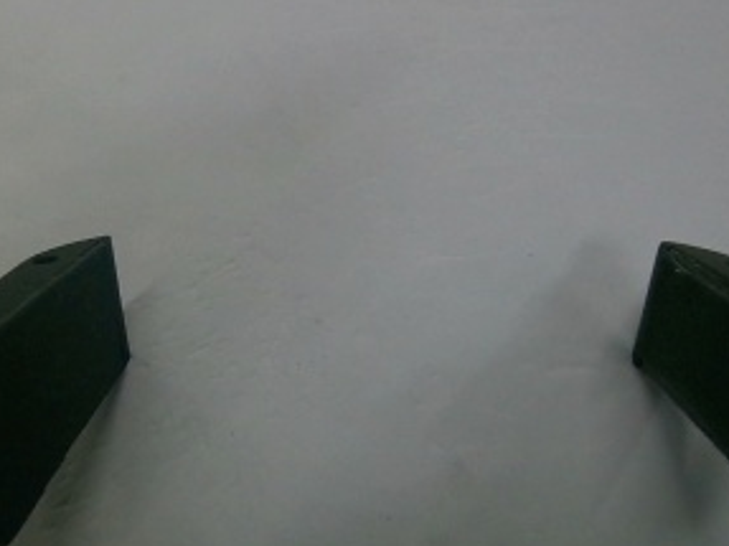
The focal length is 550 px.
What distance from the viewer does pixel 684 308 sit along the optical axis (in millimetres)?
78

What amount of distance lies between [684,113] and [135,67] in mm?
125

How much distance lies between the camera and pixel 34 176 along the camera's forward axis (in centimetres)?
11.1

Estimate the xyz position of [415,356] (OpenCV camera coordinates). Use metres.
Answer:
(0.009, 0.015, 0.099)

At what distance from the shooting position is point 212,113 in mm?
119

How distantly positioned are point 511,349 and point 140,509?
6.8 centimetres

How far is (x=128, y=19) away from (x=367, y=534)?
0.124 metres

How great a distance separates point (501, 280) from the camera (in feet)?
0.348

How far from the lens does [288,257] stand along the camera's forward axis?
10.6 cm

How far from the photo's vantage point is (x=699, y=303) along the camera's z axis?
75 millimetres

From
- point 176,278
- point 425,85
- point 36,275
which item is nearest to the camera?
point 36,275

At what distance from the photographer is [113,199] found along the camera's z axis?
0.109m

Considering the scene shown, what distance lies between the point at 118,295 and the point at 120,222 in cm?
2.7

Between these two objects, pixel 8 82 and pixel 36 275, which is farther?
pixel 8 82

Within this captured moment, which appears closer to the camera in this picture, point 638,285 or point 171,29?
point 638,285

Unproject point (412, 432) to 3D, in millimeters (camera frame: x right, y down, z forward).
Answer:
(8, 27, 93)

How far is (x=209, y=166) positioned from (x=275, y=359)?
0.044 m

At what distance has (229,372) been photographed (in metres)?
0.096

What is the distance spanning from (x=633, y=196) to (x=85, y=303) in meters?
0.105

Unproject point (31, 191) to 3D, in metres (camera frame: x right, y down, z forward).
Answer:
(-0.067, -0.016, 0.109)

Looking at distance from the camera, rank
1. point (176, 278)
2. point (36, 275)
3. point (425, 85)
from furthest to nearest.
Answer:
point (425, 85)
point (176, 278)
point (36, 275)

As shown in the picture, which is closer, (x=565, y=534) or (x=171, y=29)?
(x=565, y=534)

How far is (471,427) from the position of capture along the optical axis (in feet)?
0.309
